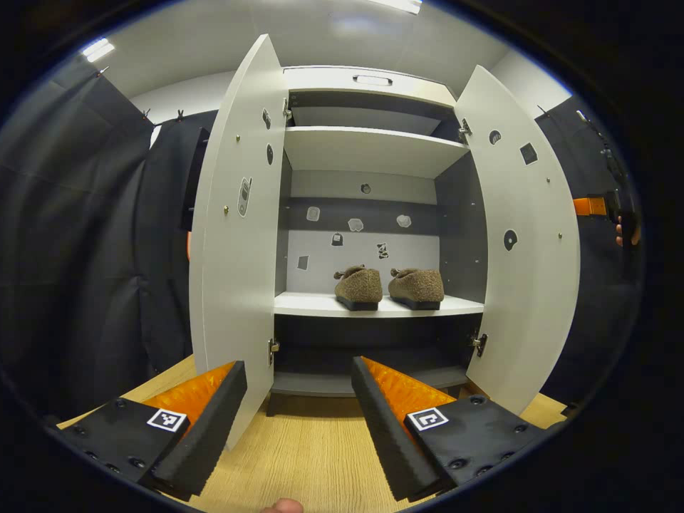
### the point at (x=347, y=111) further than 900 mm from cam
No

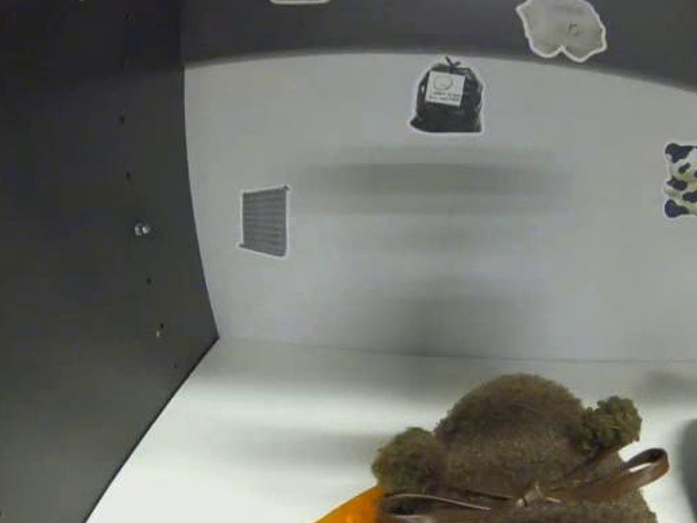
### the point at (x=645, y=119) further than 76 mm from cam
Yes

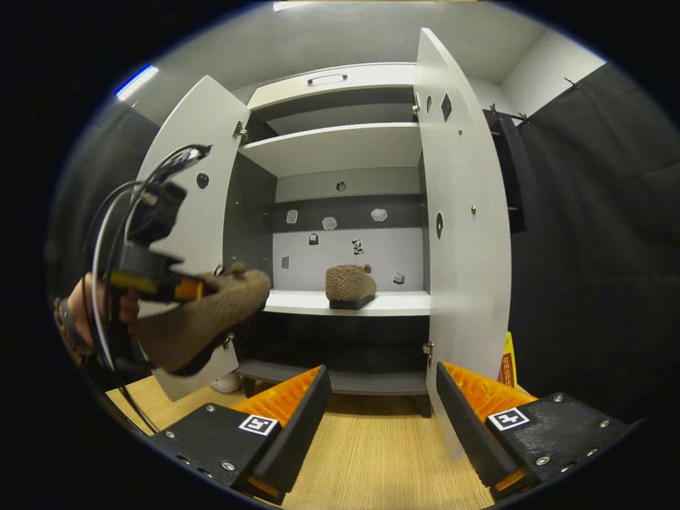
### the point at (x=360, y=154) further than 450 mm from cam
Yes

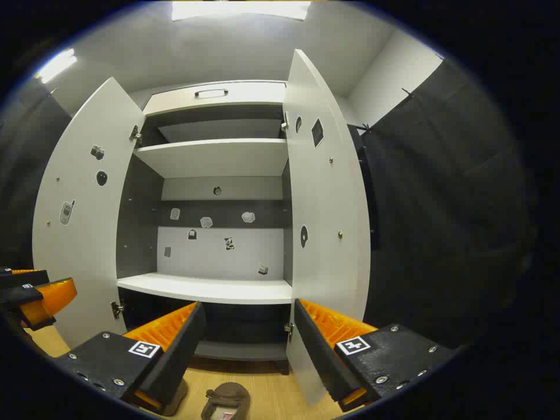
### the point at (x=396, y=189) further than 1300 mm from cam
No

